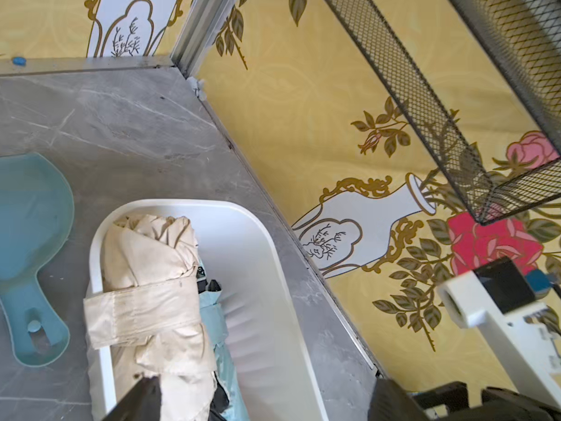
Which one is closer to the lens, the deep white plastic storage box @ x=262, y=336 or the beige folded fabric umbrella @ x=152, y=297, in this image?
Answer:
the beige folded fabric umbrella
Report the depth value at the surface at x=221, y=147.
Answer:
51.9 cm
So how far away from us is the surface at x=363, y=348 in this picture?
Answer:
55.8 cm
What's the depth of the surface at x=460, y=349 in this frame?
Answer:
50.7 cm
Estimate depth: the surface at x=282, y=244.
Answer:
50.8 cm
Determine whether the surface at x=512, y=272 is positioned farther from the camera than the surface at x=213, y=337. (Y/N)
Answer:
N
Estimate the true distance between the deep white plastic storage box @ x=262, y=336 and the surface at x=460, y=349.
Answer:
37.5 cm
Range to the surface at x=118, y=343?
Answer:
18.2 cm
